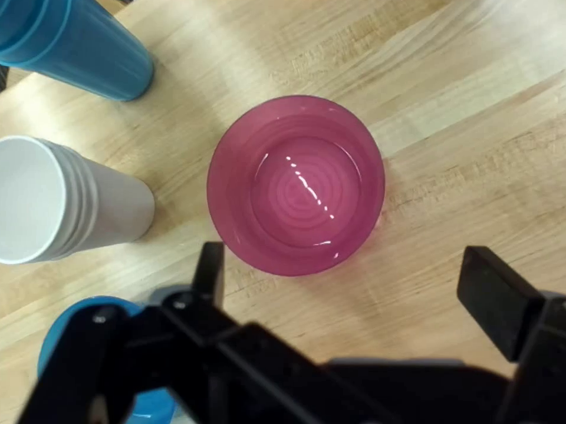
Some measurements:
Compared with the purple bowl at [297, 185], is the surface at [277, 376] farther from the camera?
no
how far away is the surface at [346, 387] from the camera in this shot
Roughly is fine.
Somewhere near 0.08 metres.
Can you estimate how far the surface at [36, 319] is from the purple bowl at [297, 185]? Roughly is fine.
Somewhere around 0.27 metres.
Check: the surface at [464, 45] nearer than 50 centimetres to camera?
yes
